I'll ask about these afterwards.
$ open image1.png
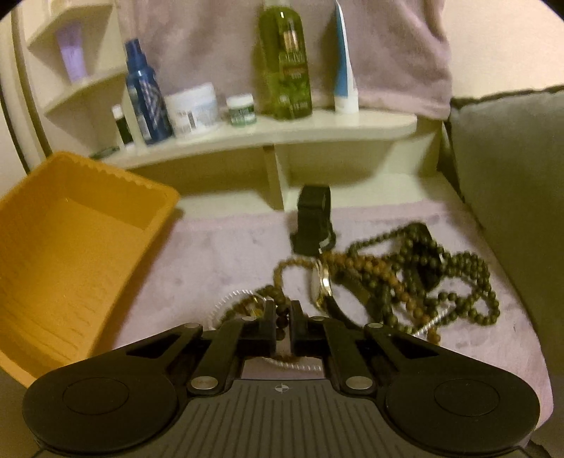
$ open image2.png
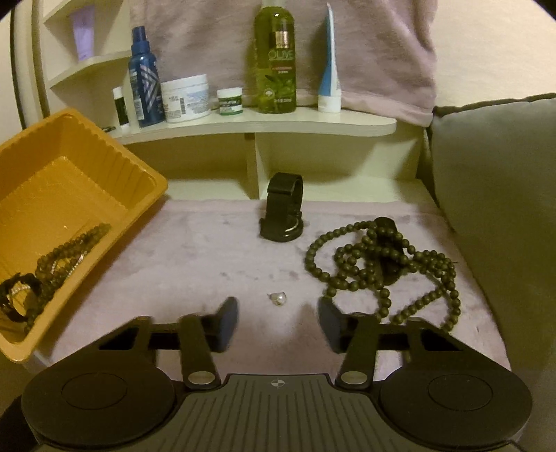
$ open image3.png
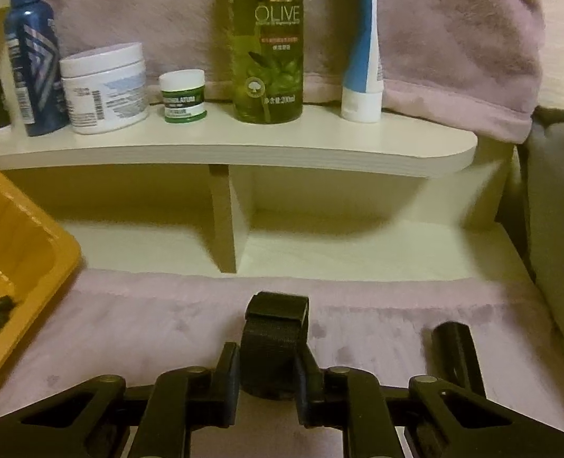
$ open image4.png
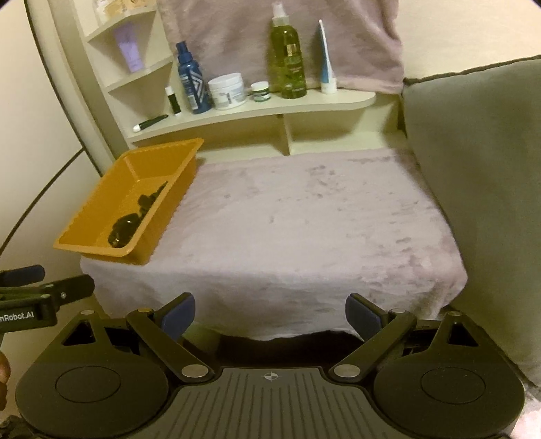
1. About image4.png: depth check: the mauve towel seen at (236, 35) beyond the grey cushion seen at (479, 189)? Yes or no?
yes
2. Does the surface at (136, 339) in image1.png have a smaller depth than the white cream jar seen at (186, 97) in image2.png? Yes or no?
yes
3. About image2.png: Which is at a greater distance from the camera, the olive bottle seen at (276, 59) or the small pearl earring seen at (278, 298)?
the olive bottle
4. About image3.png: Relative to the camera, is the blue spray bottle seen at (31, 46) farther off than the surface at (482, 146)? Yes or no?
no
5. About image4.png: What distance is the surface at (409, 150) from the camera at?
15.9 inches
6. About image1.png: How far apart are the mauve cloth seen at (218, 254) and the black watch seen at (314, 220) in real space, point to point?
3.9 inches
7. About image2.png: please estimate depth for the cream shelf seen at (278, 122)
9.9 inches
